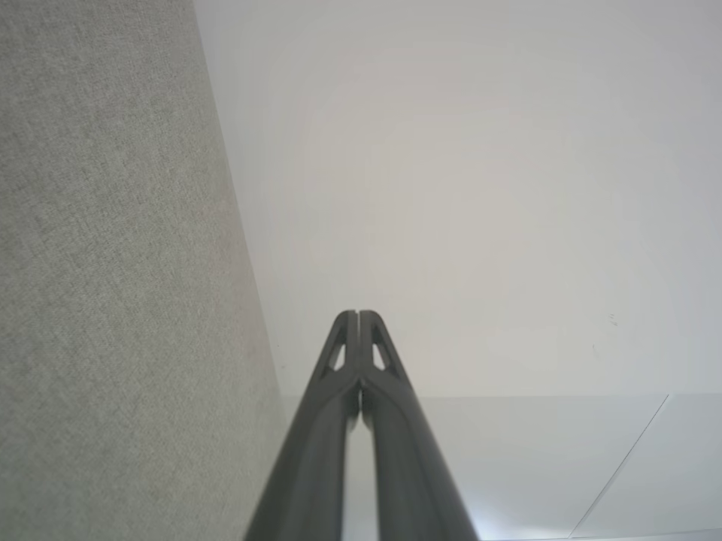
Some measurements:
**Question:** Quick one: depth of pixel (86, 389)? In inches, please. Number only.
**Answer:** 6.1

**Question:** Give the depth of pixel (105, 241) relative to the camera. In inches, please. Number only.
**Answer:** 6.5

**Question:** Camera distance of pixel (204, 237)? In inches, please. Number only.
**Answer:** 9.9

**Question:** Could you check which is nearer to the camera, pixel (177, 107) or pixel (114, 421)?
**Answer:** pixel (114, 421)

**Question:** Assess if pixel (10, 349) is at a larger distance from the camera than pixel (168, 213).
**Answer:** No

